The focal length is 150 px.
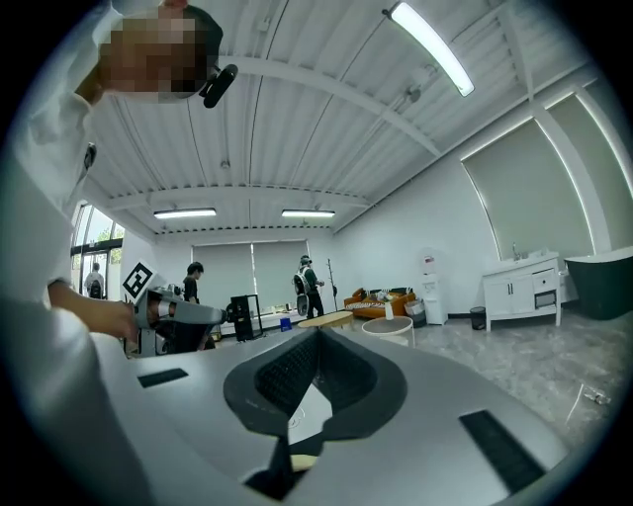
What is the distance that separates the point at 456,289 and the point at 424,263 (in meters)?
0.747

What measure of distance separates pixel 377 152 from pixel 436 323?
10.030ft

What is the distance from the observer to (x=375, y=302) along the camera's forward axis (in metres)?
3.333

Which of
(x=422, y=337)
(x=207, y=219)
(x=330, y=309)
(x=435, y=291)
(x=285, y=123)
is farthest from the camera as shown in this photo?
(x=330, y=309)

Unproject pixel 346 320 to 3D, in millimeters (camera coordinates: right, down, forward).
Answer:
(484, 1153, 2456)

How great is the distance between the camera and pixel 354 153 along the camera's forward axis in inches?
81.55

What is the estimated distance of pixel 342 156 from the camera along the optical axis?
2.112 metres

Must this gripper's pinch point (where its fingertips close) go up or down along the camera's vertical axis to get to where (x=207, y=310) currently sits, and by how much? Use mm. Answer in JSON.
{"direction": "down", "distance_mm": 31}

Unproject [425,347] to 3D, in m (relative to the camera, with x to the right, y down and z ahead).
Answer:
(1.418, 1.232, 1.539)

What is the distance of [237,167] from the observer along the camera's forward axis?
1.903 metres

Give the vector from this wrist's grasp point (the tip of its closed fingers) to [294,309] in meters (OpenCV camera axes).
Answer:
(-0.753, 1.651, 4.307)

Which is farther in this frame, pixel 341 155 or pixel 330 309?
pixel 330 309

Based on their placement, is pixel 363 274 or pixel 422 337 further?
pixel 363 274

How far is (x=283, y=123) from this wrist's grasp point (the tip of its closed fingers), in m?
2.119

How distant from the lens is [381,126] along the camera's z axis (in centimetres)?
156.6

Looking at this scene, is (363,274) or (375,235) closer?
(375,235)

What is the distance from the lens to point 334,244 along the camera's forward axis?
527.5cm

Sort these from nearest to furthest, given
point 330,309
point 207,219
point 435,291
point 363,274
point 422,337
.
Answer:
point 422,337
point 435,291
point 207,219
point 363,274
point 330,309

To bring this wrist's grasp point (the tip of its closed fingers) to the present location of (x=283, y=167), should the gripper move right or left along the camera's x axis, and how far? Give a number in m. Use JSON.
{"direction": "left", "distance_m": 0.560}

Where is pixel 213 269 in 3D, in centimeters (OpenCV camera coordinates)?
(-300.1, 41.5, 371.2)

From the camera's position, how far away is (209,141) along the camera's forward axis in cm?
134.7

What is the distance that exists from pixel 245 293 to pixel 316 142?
13.170 ft

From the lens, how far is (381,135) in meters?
1.726

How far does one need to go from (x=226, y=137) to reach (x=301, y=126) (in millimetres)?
930

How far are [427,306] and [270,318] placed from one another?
3929 mm

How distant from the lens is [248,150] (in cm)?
166.6

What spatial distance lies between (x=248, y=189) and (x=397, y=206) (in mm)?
3056
